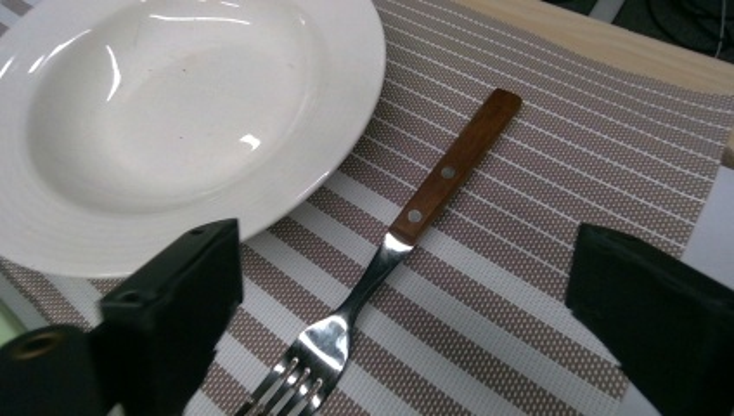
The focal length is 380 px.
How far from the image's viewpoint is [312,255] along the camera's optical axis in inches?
6.90

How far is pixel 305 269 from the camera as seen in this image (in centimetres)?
17.3

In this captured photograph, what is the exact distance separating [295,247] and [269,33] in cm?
13.2

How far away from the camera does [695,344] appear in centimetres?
6.1

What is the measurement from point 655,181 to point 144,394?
21.4 cm

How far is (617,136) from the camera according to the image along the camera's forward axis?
7.50 inches

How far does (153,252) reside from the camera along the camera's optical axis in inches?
5.78

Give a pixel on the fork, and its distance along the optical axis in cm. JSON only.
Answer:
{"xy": [407, 229], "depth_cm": 16.7}

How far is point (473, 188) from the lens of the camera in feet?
0.60

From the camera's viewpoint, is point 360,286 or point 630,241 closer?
point 630,241

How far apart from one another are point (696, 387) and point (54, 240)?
0.677ft

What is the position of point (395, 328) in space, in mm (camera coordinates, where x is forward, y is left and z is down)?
(158, -12, 51)

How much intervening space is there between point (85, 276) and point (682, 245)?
247mm

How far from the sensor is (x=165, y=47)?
231 millimetres

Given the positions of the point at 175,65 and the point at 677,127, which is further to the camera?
the point at 175,65

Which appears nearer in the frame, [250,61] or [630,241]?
[630,241]

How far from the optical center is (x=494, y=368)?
149 mm

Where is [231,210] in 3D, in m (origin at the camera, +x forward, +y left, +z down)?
(0.155, 0.056, 0.001)
